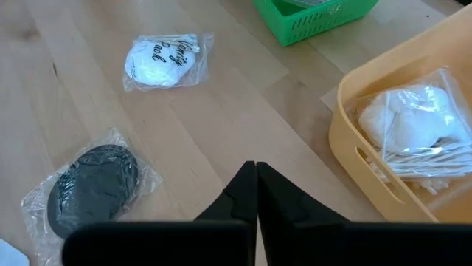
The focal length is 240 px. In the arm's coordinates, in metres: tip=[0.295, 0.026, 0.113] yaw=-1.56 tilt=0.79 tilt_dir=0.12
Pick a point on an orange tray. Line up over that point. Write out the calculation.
Orange tray: pixel (354, 148)
Going straight down, the gripper lands at: (260, 208)
Gap right in the image: about 0.074 m
Gap up in the image: about 0.037 m
Image right, in the arm's axes = (cos(yaw), sin(yaw)) = (cos(-1.56), sin(-1.56)) = (0.011, -1.000)
Image up, in the arm's axes = (-sin(yaw), cos(yaw)) = (1.000, 0.011)
Move = gap right * image right + gap up * image up = 0.074 * (0.011, -1.000) + 0.037 * (1.000, 0.011) = (0.038, -0.074) m
New position = tip + move = (0.295, 0.026) + (0.038, -0.074) = (0.333, -0.048) m
Distance to move = sqrt(0.038^2 + (-0.074)^2) = 0.083 m
Lined up already (within 0.02 m)? 0.083 >= 0.02, so no
